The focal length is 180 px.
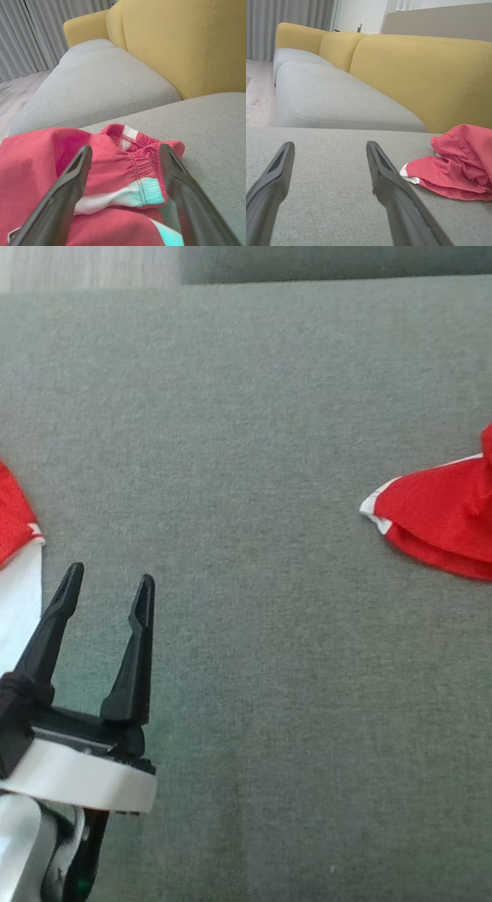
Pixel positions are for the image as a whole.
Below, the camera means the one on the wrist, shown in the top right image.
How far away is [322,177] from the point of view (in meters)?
0.240

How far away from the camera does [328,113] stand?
23.13 inches

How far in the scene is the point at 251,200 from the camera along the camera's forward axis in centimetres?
6.0

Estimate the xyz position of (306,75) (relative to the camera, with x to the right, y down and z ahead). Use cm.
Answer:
(-32.5, -25.2, 93.4)

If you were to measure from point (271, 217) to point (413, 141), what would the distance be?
433 mm

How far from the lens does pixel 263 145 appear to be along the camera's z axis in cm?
27.2

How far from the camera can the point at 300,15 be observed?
9.953 feet

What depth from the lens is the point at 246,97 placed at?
53.14 inches

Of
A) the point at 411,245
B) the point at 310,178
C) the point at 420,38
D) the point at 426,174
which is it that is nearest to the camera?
the point at 411,245

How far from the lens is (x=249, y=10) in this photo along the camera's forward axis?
266.4cm

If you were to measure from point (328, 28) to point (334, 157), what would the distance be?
358.9cm

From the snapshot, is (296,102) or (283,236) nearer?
(283,236)

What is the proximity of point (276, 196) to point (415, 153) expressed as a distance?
13.65 inches

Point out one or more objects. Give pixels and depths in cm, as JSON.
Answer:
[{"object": "yellow backrest", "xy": [427, 75], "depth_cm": 88.5}]

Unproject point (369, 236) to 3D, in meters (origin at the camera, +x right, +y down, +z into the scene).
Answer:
(0.001, 0.117, 0.187)

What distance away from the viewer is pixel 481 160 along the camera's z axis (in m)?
0.309

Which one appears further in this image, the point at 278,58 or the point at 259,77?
the point at 259,77

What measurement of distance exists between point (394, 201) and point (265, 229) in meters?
0.049
